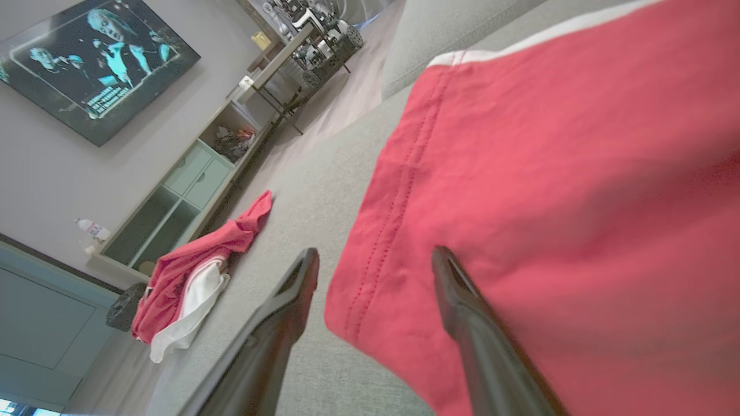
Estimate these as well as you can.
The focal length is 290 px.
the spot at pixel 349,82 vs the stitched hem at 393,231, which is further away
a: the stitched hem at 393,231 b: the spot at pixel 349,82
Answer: b
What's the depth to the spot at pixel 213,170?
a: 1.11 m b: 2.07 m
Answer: b
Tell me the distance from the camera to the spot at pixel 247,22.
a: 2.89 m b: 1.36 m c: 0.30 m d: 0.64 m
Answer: a
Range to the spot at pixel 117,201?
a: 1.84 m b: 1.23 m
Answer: a
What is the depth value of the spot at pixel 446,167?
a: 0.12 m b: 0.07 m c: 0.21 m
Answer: a
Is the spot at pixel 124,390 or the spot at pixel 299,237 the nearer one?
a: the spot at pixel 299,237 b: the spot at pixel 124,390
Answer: a
